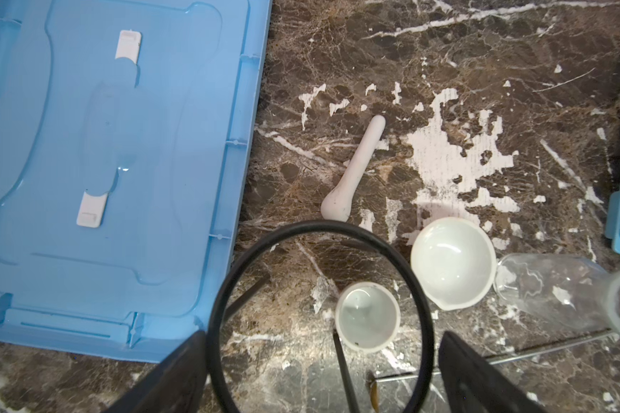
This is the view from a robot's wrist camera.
Suppose a camera move to centre the white shallow dish @ (452, 263) is too small. Which side of centre will the white shallow dish @ (452, 263) still be on, left or right? right
To keep the thin rod @ (543, 350) from colliding with the white cup @ (368, 316), which sideways direction in the image should it not be moved, right or left? left
Would the white pestle @ (354, 169) have to move leftward in the image to sit directly above or below the thin rod @ (543, 350)? no
If the frame stays fixed, which way must the picture move to put the white shallow dish @ (452, 263) in the centre, right or left? left
